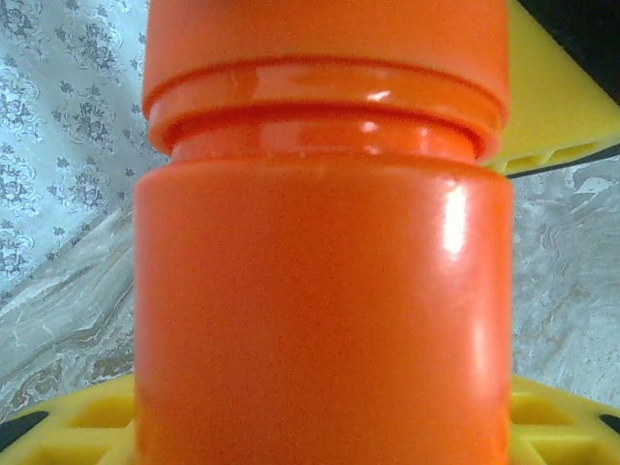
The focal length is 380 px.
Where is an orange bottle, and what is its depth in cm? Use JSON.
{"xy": [324, 225], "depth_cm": 4.5}
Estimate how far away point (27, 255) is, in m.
0.45
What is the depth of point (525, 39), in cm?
9.4
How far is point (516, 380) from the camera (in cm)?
7.2
